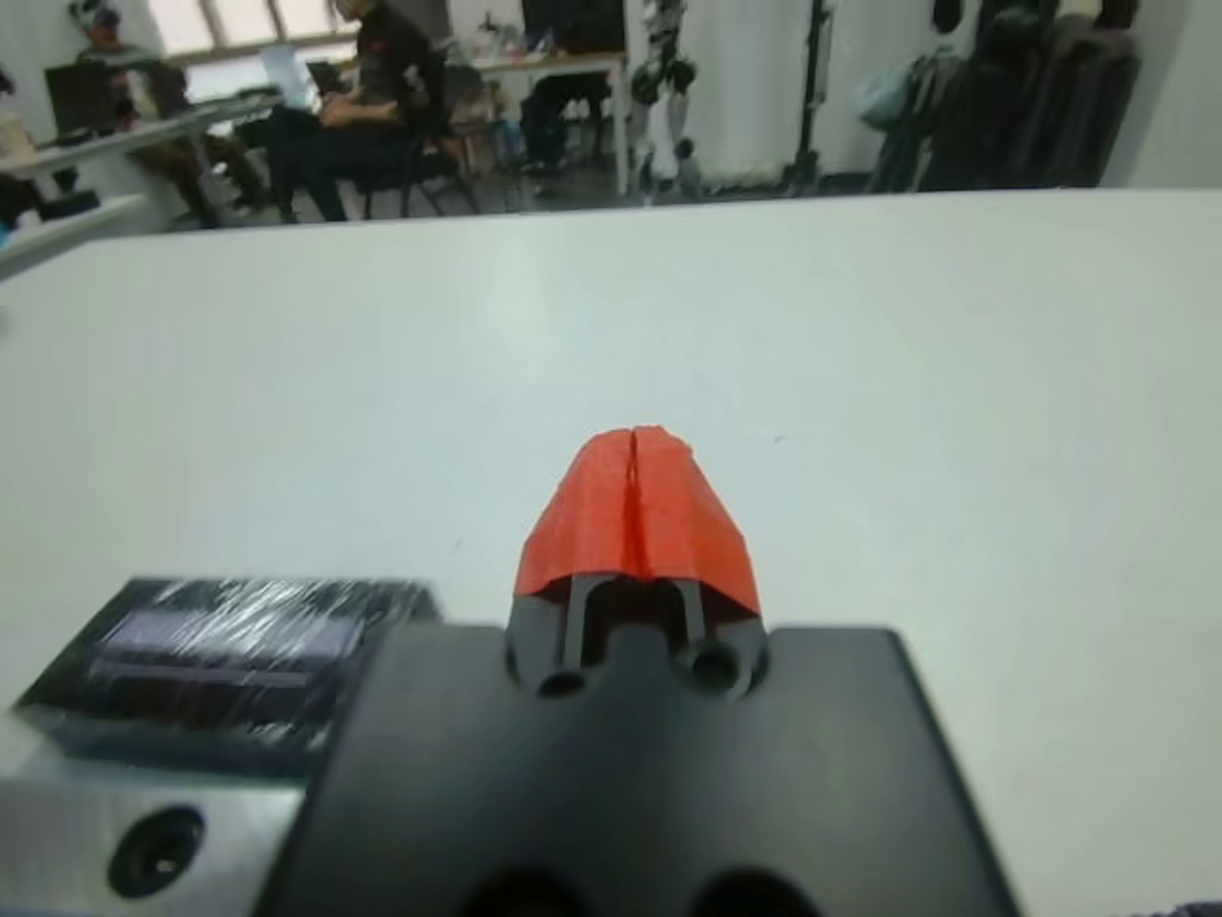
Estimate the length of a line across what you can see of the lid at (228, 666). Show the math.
Real span ≈ 6.2 cm
Opposite edges: (228, 579), (228, 776)
Span in pixels = 776 − 579 = 197 px
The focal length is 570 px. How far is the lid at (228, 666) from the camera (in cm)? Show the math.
Depth = focal length × real span / span in pixels = 570 × 6.2 / 197 = 17.9 cm
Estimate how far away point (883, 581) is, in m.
0.20
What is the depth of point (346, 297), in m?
0.47
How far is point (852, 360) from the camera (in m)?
0.32
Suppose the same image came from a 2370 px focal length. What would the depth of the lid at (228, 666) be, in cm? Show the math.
Depth = focal length × real span / span in pixels = 2370 × 6.2 / 197 = 74.6 cm
